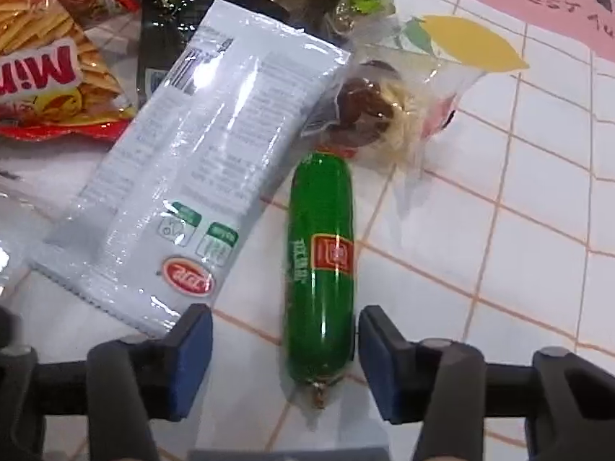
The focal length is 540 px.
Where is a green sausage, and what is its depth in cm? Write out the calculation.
Pixel: (318, 251)
Opposite edges: (286, 279), (354, 279)
Span in pixels = 354 − 286 = 68 px
Real span ≈ 2.1 cm
Distance from the camera = focal length × real span ÷ span in pixels = 540 × 2.1 ÷ 68 = 16.7 cm
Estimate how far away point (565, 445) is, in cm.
5.7
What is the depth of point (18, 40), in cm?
17.5
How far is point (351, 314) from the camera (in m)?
0.161
